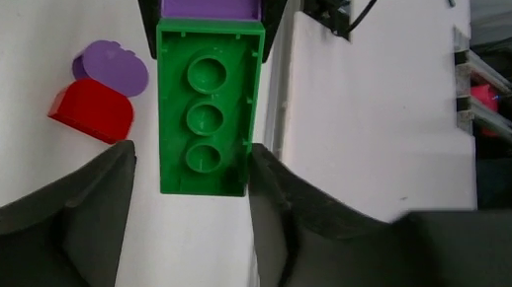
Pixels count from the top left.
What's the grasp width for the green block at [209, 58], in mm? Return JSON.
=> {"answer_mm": 32}
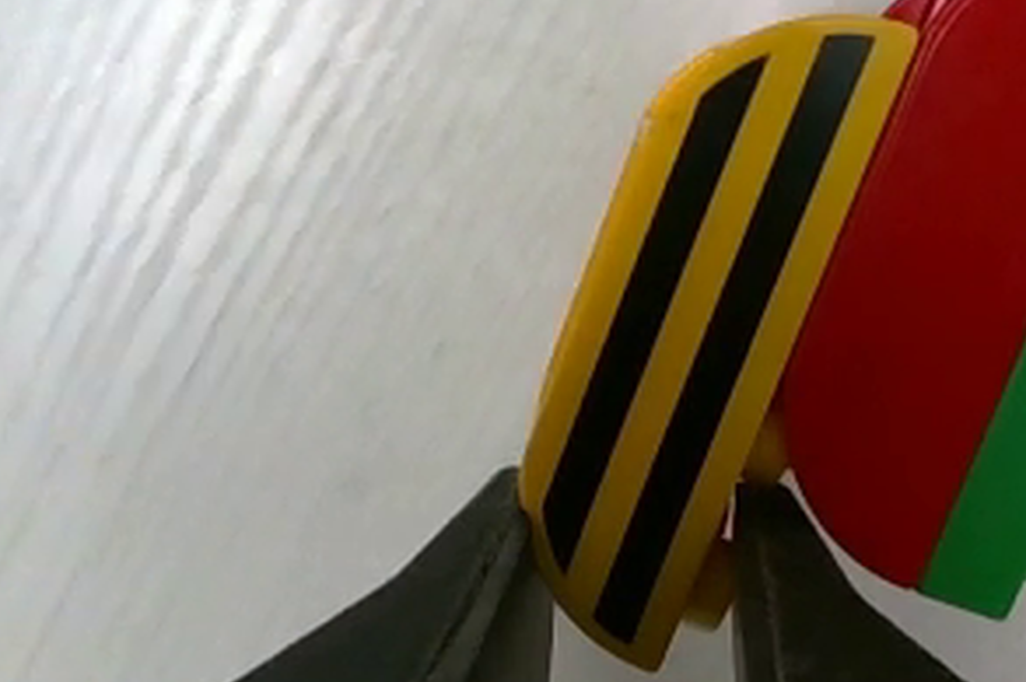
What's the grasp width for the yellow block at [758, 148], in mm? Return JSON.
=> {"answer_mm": 19}
